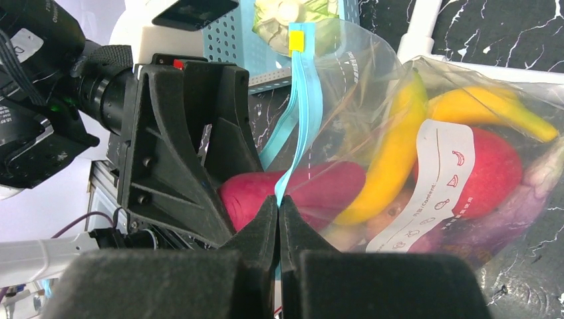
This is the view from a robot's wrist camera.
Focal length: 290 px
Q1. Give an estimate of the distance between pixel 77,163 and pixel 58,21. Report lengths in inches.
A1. 27.7 in

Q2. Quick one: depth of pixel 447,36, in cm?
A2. 30.8 cm

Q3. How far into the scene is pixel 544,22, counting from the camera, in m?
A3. 0.265 m

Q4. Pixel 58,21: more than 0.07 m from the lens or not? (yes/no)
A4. yes

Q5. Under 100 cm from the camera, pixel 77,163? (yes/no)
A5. yes

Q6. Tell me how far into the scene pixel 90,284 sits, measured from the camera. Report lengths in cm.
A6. 3.2 cm

